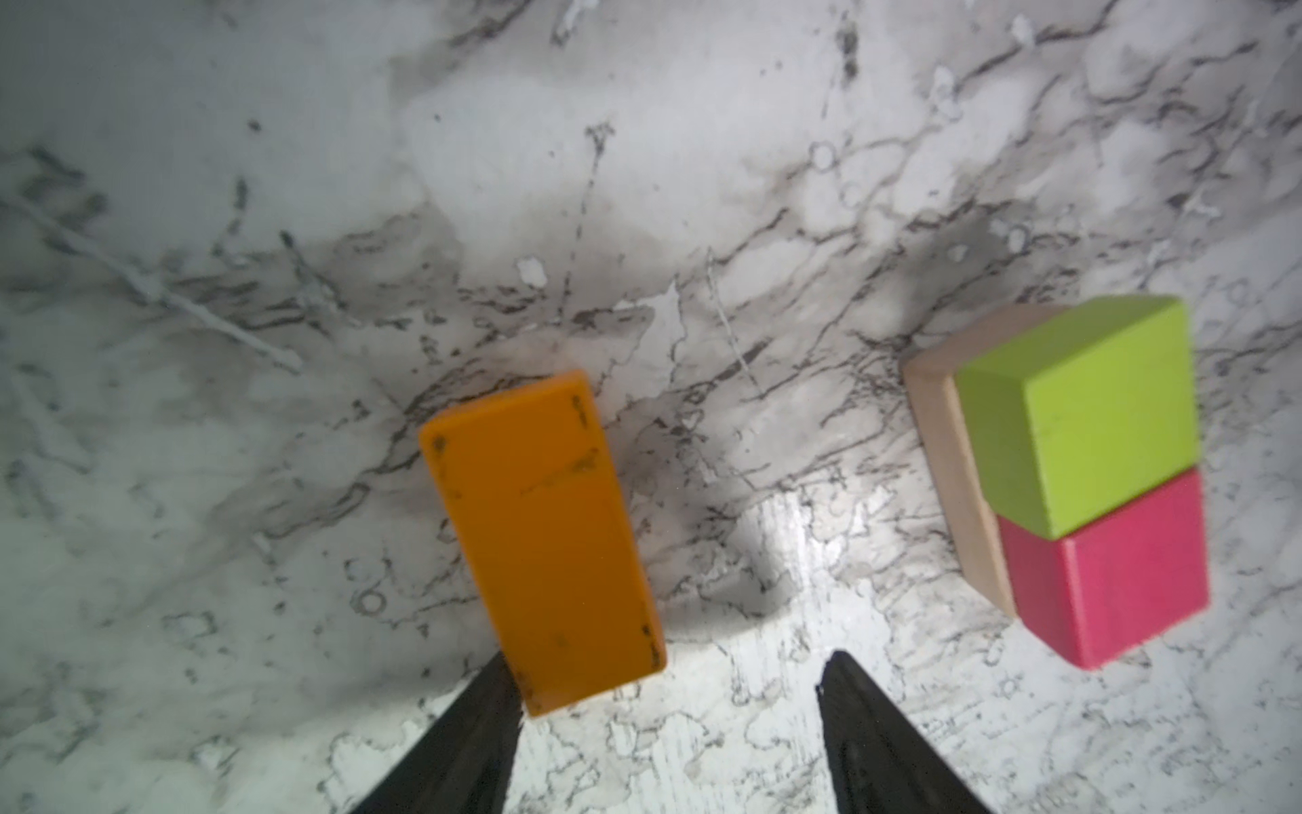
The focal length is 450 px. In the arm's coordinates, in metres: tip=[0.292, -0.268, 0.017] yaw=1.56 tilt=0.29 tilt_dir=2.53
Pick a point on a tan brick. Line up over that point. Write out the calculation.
Tan brick: at (944, 450)
Spot straight below the gripper: (657, 639)
Error right in the picture ~ 0.061 m
Error up in the picture ~ 0.043 m
Picture right, in the arm's axes = (cos(yaw), sin(yaw)) = (cos(1.56), sin(1.56)) = (0.011, 1.000)
Picture up, in the arm's axes = (-sin(yaw), cos(yaw)) = (-1.000, 0.011)
Move = error right * picture right + error up * picture up = 0.061 * (0.011, 1.000) + 0.043 * (-1.000, 0.011) = (-0.042, 0.061) m
Goal = tip + move = (0.292, -0.268) + (-0.042, 0.061) = (0.250, -0.207) m
Length of the move = sqrt((-0.042)**2 + 0.061**2) = 0.074 m
Lined up to begin with (within 0.02 m)? 0.074 >= 0.02, so no
